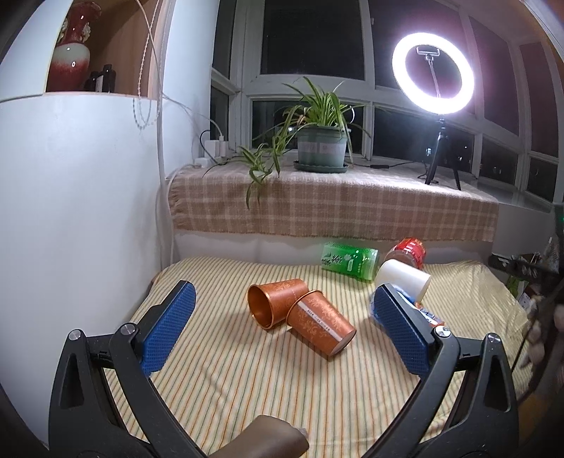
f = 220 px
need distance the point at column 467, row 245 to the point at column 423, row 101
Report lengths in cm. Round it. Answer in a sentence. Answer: The estimated distance from the point at column 423, row 101 to the point at column 467, row 245 is 42 cm.
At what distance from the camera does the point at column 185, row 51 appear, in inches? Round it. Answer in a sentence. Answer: The depth of the point at column 185, row 51 is 16 in.
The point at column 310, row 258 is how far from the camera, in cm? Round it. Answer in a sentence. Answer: The point at column 310, row 258 is at a depth of 49 cm.
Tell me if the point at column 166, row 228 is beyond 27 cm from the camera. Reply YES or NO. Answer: YES
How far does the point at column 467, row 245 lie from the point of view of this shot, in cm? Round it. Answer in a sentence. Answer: The z-distance from the camera to the point at column 467, row 245 is 45 cm.
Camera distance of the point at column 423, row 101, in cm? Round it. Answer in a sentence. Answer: From the lens, the point at column 423, row 101 is about 43 cm away.
